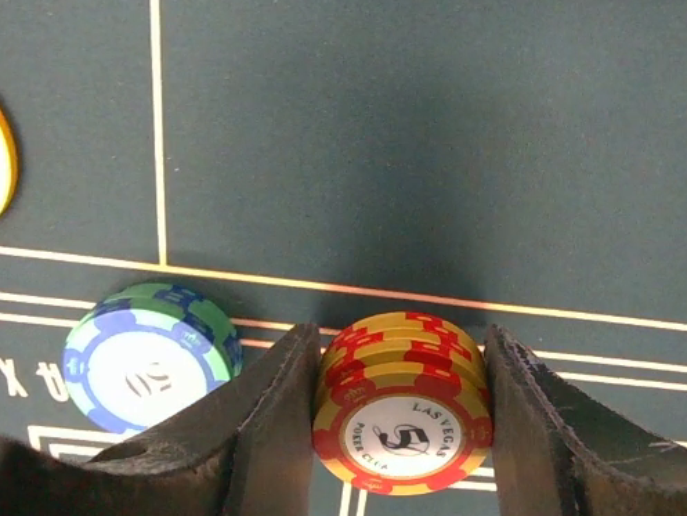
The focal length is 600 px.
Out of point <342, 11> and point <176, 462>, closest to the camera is point <176, 462>.
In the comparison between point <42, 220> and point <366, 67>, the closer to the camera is point <366, 67>.
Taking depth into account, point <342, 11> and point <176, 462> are 0.094m apart.
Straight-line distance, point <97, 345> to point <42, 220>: 0.033m.
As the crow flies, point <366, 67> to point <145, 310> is 0.074m.
